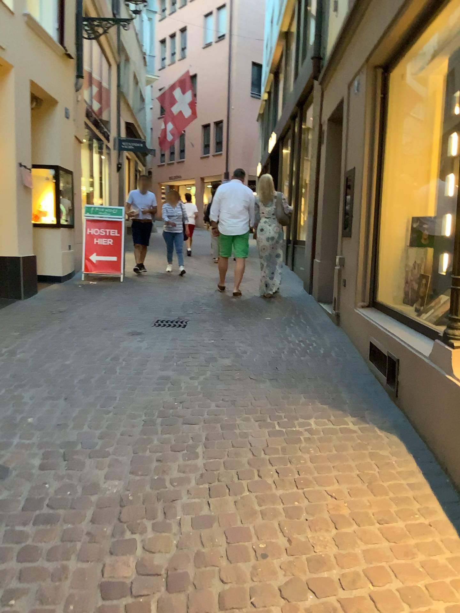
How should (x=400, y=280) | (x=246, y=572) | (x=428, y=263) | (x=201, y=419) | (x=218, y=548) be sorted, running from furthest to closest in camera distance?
(x=400, y=280), (x=428, y=263), (x=201, y=419), (x=218, y=548), (x=246, y=572)

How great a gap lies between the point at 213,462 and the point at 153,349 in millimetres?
2016

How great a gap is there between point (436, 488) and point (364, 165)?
9.93 feet

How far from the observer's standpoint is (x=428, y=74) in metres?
4.22

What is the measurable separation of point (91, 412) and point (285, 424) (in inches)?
46.5

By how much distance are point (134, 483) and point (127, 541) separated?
405 millimetres

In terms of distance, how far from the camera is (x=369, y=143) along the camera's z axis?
4.49 metres

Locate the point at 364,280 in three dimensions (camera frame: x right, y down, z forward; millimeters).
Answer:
(1218, -177, 4617)

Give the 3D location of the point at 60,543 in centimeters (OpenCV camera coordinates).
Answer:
(-64, 93, 195)

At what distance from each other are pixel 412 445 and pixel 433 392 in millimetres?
334

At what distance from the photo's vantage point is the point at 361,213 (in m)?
4.54

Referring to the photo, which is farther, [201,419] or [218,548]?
[201,419]

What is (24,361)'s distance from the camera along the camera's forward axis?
12.9ft

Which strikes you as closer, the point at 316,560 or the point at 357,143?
the point at 316,560

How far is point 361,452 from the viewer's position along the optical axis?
2654 millimetres

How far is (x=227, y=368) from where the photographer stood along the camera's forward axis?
401 centimetres

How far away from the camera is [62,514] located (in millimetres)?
2125

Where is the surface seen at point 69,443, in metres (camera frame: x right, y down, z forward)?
(-0.85, 0.76, 2.73)

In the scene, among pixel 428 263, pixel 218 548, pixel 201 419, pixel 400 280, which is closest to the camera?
pixel 218 548

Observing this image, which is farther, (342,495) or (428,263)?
(428,263)

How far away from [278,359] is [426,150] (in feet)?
7.22

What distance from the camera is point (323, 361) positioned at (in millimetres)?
4184

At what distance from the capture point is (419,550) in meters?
1.92
